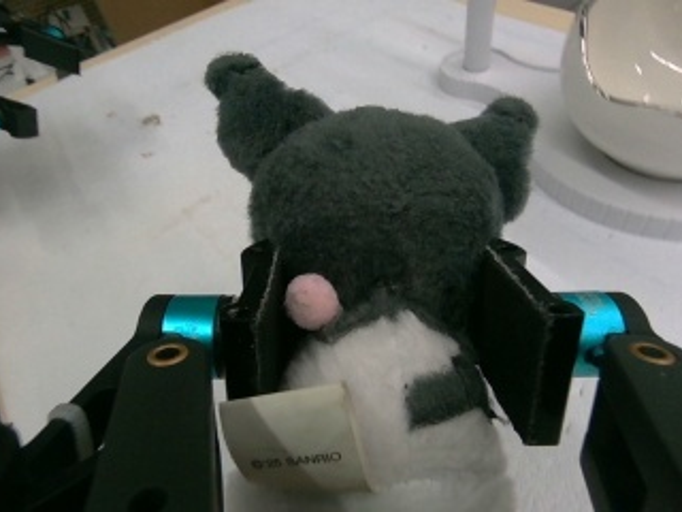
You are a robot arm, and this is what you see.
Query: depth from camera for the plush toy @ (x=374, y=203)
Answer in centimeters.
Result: It's roughly 7.7 centimeters from the lens.
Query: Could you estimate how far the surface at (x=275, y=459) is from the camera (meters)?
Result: It's 0.072 meters away.
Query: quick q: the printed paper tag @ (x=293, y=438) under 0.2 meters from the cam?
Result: yes
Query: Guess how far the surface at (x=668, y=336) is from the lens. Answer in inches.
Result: I'd say 8.4 inches.
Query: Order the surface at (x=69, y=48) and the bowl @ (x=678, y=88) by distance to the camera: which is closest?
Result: The bowl @ (x=678, y=88).
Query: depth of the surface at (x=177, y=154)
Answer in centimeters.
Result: I'd say 37.4 centimeters.
